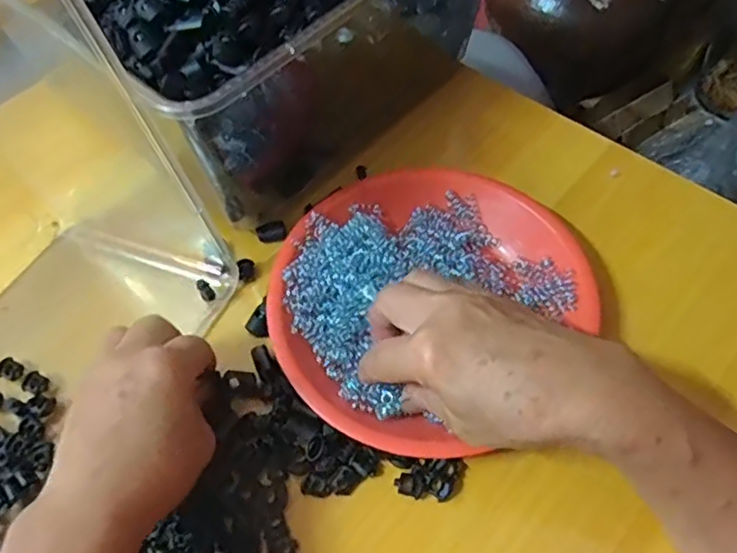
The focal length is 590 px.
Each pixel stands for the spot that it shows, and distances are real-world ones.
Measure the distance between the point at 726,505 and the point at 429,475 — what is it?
138 mm

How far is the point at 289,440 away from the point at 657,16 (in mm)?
937

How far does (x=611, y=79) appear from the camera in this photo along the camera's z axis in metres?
1.032

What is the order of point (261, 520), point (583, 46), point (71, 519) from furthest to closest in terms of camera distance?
point (583, 46) > point (261, 520) > point (71, 519)

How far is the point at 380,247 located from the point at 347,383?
0.090m

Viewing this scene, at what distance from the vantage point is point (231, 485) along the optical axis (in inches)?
12.77

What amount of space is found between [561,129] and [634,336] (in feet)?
0.580

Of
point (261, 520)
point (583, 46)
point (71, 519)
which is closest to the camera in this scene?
point (71, 519)

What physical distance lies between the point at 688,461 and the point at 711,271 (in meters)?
0.246

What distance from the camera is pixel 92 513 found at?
0.240m

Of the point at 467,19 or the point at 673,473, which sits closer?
the point at 673,473

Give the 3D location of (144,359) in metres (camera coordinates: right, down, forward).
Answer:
(-0.103, 0.038, 0.274)

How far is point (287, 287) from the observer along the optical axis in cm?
36.4

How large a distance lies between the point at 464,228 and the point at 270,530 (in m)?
0.223

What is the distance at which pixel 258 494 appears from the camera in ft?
1.062

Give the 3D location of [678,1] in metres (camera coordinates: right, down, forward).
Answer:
(0.495, -0.440, 0.950)

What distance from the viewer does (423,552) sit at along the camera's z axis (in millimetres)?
338

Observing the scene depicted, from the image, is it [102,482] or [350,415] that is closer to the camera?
[102,482]

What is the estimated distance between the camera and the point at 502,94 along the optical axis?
1.607ft

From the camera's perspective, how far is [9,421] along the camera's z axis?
0.347m

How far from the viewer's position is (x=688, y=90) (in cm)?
112.1

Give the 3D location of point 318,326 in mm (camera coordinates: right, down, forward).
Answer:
(-30, 30, 356)

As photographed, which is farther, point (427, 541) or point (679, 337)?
point (679, 337)
